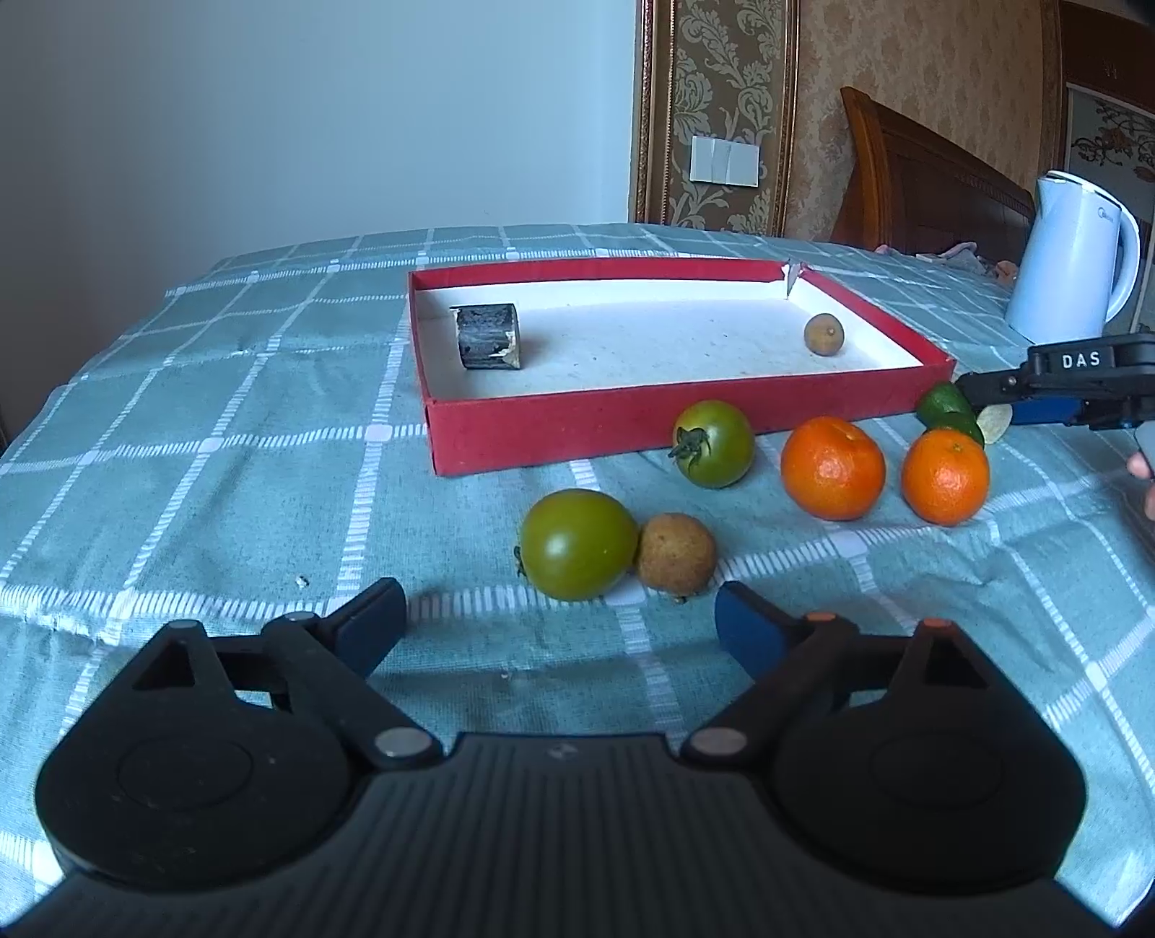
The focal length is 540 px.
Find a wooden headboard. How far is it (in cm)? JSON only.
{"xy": [920, 193], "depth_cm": 111.4}
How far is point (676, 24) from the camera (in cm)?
70.3
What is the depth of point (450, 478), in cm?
21.7
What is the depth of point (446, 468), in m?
0.212
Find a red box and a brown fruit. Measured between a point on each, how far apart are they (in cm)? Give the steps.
Red box: pixel (623, 340), depth ≈ 33.0 cm
Brown fruit: pixel (676, 545), depth ≈ 15.9 cm
Gap across the image ≈ 10.0 cm
Depth gap = 33.0 - 15.9 = 17.1 cm
Total distance = sqrt(gap across the image^2 + depth gap^2) = sqrt(10.0^2 + 17.1^2) = 19.8 cm
